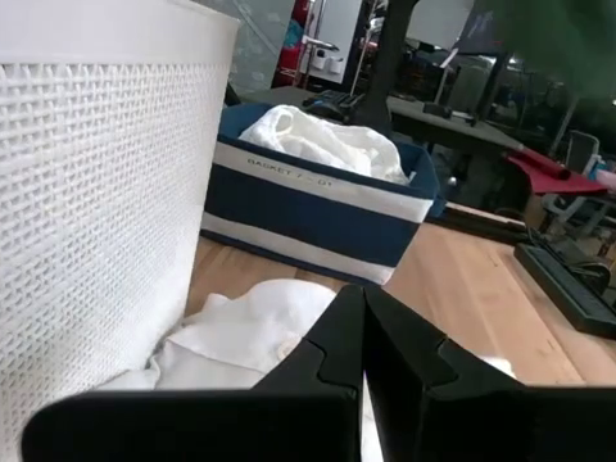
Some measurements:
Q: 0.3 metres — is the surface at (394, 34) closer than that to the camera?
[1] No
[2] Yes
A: 1
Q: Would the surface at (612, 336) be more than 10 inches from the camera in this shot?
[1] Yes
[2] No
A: 1
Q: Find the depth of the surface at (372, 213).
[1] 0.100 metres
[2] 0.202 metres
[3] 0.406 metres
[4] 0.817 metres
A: 3
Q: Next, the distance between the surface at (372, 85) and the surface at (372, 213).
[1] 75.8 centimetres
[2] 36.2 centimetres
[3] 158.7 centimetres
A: 2
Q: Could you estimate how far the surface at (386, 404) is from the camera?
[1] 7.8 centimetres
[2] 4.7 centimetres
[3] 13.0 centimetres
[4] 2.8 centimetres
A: 1
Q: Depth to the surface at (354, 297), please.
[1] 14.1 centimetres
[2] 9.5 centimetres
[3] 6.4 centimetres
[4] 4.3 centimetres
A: 2
